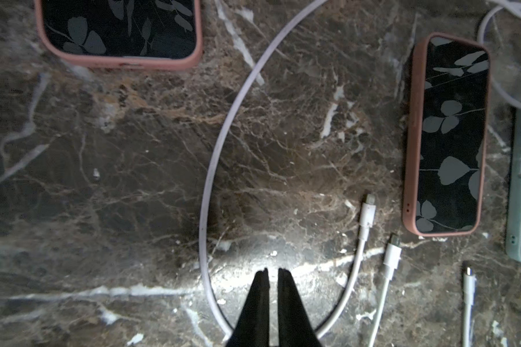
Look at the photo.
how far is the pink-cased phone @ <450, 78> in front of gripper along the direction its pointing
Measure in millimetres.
106 millimetres.

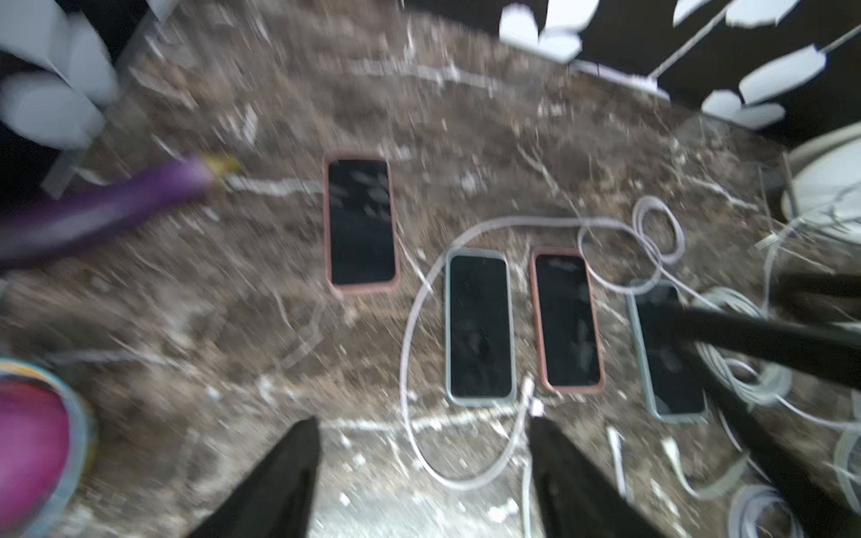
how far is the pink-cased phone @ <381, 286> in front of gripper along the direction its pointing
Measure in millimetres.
214 millimetres.

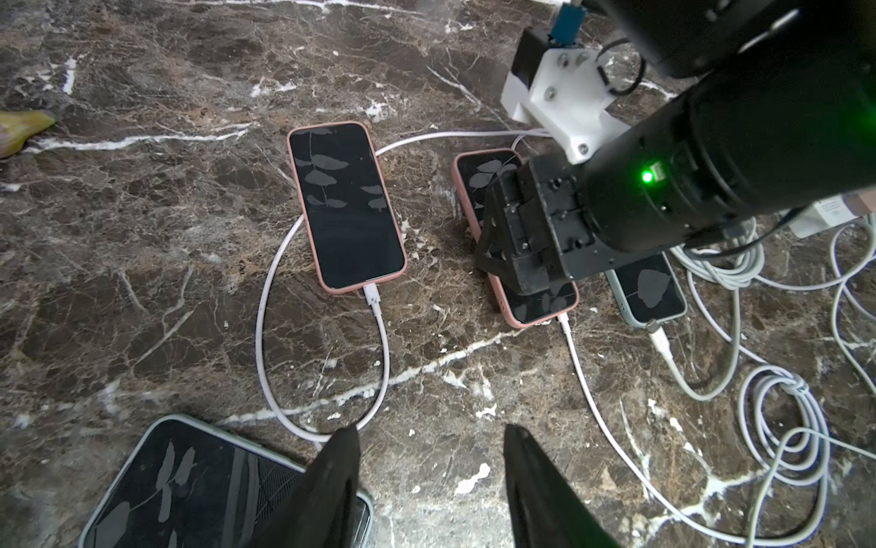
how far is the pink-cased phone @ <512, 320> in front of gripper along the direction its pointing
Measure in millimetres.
152 millimetres.

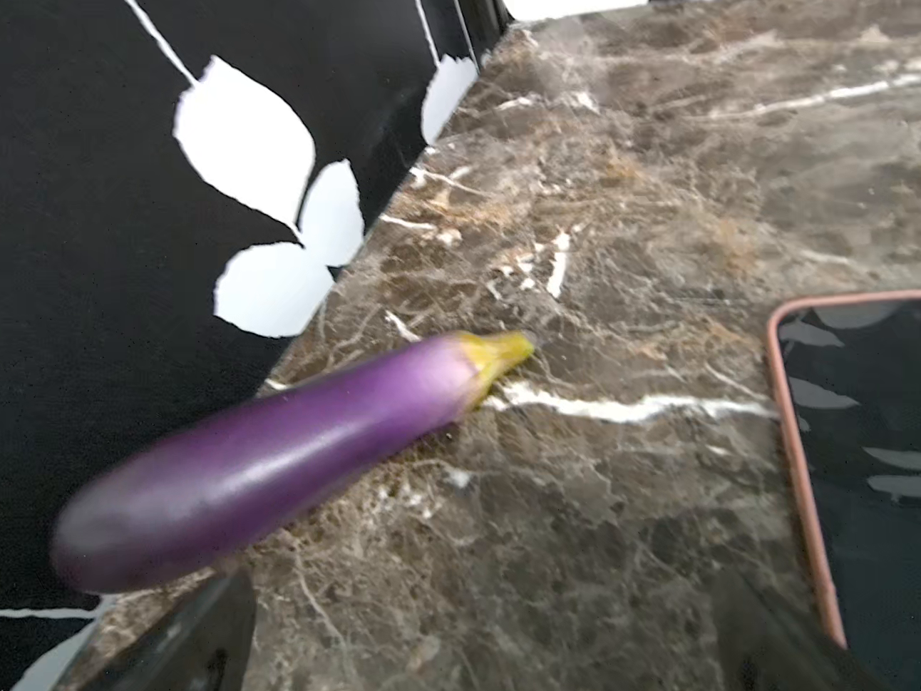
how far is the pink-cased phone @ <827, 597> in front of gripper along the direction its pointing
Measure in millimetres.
23 millimetres.

